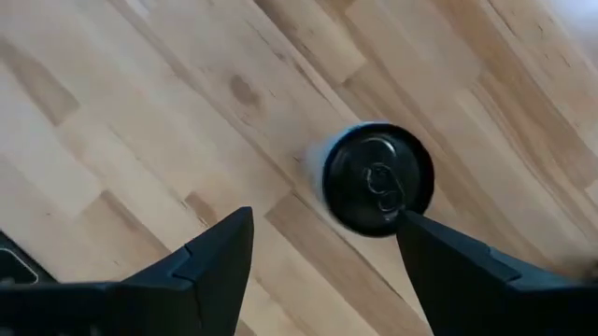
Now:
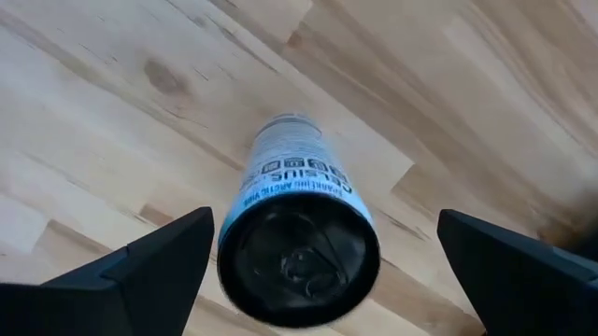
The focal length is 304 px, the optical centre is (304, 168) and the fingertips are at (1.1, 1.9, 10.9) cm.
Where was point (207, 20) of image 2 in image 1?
[288, 56]
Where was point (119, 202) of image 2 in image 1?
[170, 185]
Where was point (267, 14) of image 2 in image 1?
[332, 62]
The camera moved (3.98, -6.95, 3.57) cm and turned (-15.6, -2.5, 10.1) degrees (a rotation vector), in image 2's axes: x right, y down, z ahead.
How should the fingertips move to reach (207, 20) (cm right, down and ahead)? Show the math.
Match in image 1: (288, 56)
Lens distortion: small
Without the rotation = (288, 56) rotated by (15.6, 2.5, -10.1) degrees = (269, -46)
Shift in y = -46 - 20 = -66 px
Pixels from centre = -46 - 168 = -214 px
Depth = (focal length * move down - pixels from centre * move ahead) / shift = (304 * (-6.95) - (-214) * 3.57) / (-66) = (-2112.8 - (-763.98)) / (-66) = -1348.82 / (-66) = 20.4 cm
Right of the camera = (x - centre x) * depth / focal length = (207 - 304) * 20.4 / 304 = -6.5 cm
Down from the camera = (y - centre y) * depth / focal length = (20 - 168) * 20.4 / 304 = -9.9 cm
From the fingertips = (right, down, depth) - fingertips = (-6.5, -9.9, 20.4) - (1.1, 1.9, 10.9) = (-7.6, -11.8, 9.5) cm
Between the fingers? no
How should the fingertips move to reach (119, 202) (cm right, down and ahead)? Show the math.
Match in image 1: (170, 185)
Lens distortion: small
Without the rotation = (170, 185) rotated by (15.6, 2.5, -10.1) degrees = (182, 124)
Shift in y = 124 - 202 = -78 px
Pixels from centre = 124 - 168 = -44 px
Depth = (focal length * move down - pixels from centre * move ahead) / shift = (304 * (-6.95) - (-44) * 3.57) / (-78) = (-2112.8 - (-157.08)) / (-78) = -1955.72 / (-78) = 25.1 cm
Right of the camera: about -15.5 cm
Down from the camera: about 2.8 cm
From the fingertips = (right, down, depth) - fingertips = (-15.5, 2.8, 25.1) - (1.1, 1.9, 10.9) = (-16.6, 0.9, 14.2) cm
Between the fingers? no
